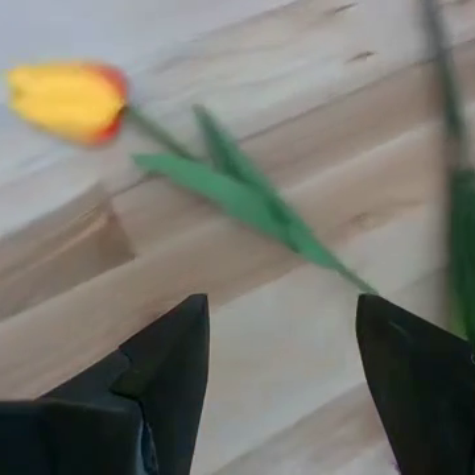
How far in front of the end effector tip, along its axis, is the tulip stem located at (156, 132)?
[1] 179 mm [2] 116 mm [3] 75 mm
2
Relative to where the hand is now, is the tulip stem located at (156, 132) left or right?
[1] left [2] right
1
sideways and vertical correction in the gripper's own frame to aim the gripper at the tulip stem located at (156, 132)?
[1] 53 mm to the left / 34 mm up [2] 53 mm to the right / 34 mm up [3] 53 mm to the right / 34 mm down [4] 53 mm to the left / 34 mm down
1
